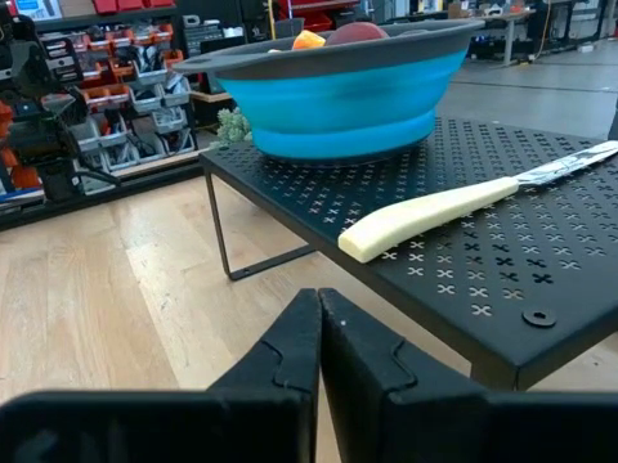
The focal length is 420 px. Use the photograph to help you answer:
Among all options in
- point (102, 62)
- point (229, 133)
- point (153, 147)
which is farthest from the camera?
point (153, 147)

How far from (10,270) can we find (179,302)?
0.27m

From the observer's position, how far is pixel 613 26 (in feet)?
20.34

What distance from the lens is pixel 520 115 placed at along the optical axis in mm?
4091

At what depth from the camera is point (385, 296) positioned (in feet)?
0.58

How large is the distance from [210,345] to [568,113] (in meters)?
4.49

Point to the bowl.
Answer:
[345, 108]

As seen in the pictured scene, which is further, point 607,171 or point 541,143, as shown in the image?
point 541,143

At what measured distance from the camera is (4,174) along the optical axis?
2397mm

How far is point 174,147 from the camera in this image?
93.19 inches

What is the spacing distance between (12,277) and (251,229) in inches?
11.89

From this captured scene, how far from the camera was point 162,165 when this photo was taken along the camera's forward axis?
2.606 ft

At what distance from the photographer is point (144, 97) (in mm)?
2213

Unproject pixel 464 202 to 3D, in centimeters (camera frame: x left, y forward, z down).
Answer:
(-7.5, 21.1, -1.4)

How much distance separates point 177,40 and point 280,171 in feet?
7.54

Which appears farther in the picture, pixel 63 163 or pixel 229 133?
pixel 63 163

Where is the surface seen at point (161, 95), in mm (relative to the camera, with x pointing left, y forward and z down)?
(802, 2203, -736)

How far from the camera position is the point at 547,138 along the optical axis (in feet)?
1.01
